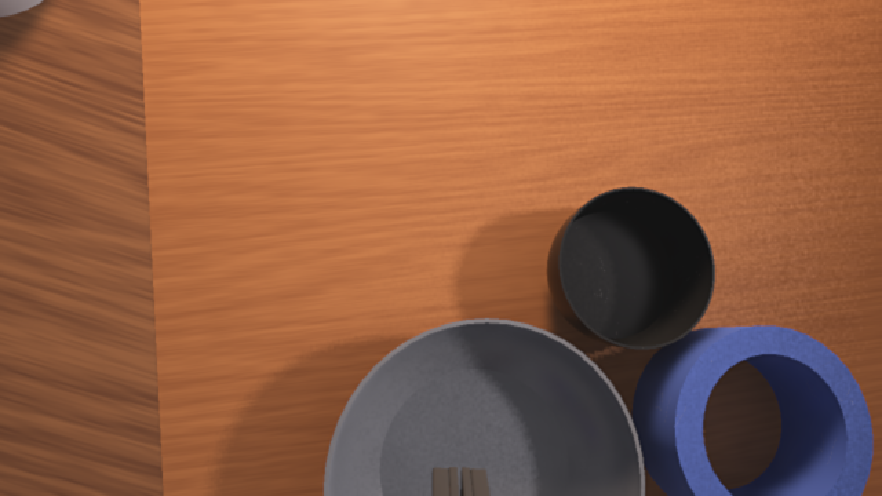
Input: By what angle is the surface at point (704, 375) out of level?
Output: 0°
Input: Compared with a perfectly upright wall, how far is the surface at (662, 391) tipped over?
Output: 0°
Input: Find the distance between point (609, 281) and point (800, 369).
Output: 4.1 inches
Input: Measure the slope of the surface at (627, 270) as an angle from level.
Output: 0°
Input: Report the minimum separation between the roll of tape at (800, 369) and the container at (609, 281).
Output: 0.3 inches
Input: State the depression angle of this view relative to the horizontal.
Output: 79°
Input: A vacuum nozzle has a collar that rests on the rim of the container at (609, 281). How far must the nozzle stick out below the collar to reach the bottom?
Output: 1.4 inches
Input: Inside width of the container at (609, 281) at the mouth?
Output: 3.2 inches
